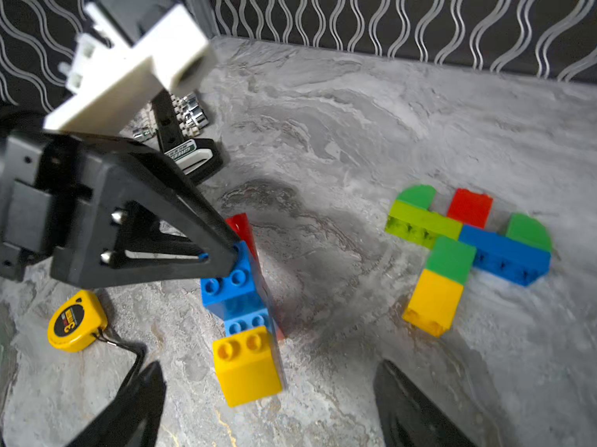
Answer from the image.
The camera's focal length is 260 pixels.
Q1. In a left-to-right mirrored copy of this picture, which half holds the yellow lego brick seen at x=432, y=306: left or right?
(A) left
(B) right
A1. (A)

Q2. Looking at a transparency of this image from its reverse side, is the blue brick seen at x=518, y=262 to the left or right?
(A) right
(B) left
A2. (B)

